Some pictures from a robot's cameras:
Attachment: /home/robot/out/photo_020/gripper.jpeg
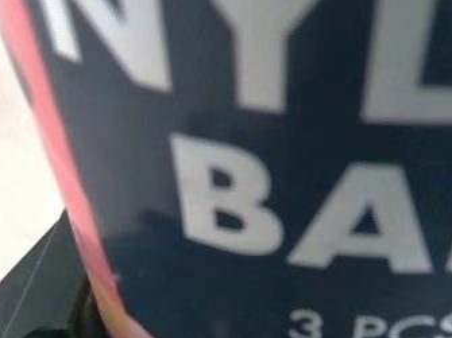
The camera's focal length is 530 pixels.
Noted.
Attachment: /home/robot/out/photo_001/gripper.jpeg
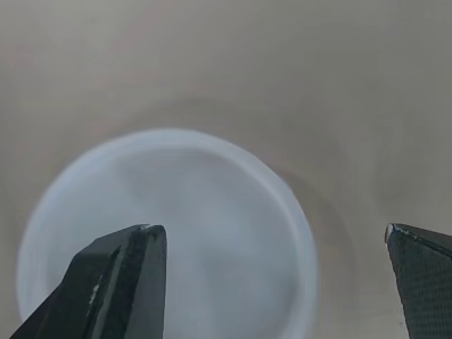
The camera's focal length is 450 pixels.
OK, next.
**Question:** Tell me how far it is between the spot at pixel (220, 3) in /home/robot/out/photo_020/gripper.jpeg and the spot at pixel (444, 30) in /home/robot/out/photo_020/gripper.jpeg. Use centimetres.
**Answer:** 1.6 centimetres

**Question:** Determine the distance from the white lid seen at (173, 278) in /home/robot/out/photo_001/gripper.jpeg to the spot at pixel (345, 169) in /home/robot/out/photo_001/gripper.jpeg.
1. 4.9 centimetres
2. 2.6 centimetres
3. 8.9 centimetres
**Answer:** 1. 4.9 centimetres

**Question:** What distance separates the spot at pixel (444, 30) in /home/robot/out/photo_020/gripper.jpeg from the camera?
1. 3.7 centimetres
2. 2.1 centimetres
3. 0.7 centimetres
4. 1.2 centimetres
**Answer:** 1. 3.7 centimetres

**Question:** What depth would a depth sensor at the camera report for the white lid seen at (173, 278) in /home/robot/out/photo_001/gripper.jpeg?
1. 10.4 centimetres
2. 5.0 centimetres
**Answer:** 1. 10.4 centimetres

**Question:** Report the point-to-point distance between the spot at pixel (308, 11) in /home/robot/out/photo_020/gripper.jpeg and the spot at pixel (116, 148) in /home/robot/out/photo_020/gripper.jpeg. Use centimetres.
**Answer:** 2.3 centimetres

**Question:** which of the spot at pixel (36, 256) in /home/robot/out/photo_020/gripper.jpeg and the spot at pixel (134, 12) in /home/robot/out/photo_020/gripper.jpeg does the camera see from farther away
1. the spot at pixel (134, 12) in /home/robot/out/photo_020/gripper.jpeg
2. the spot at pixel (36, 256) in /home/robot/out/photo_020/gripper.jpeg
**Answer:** 2. the spot at pixel (36, 256) in /home/robot/out/photo_020/gripper.jpeg

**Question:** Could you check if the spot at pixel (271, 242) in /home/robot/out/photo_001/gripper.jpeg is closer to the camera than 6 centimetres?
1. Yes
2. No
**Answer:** 2. No

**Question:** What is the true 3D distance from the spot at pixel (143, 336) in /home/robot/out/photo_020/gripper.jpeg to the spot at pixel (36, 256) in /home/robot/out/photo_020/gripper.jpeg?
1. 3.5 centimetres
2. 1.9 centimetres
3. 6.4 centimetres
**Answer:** 2. 1.9 centimetres

